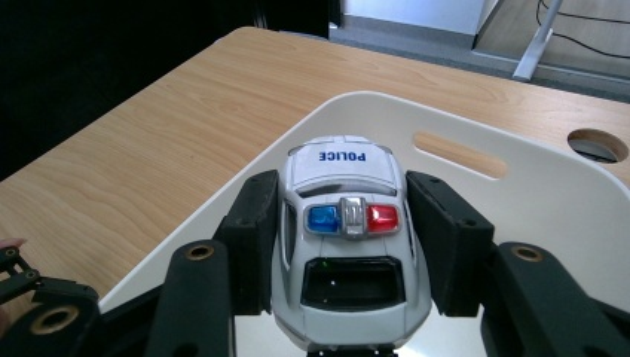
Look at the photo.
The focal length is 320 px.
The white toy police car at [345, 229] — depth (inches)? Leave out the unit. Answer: 3.0
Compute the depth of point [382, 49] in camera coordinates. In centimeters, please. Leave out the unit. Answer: 172.0
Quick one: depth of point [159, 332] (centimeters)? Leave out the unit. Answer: 4.8
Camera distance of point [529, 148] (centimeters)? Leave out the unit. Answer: 20.5
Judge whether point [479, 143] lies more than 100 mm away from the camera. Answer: yes
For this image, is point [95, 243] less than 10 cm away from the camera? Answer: no
